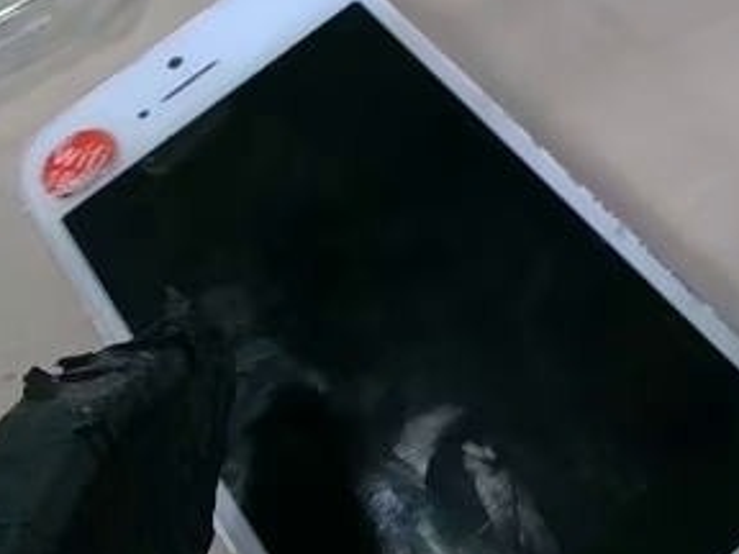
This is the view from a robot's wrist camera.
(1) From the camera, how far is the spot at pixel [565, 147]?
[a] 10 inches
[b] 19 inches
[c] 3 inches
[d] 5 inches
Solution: d
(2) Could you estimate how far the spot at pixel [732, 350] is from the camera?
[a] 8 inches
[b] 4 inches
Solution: b
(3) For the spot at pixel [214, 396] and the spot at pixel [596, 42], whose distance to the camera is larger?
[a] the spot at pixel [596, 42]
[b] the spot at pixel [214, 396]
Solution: a
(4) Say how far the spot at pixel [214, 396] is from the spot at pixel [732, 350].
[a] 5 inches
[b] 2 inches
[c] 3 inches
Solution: b
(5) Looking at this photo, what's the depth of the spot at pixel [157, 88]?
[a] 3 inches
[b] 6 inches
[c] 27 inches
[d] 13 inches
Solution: b
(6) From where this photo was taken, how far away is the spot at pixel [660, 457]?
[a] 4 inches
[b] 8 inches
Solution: a
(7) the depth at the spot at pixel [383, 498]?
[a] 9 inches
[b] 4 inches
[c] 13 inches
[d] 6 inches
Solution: b
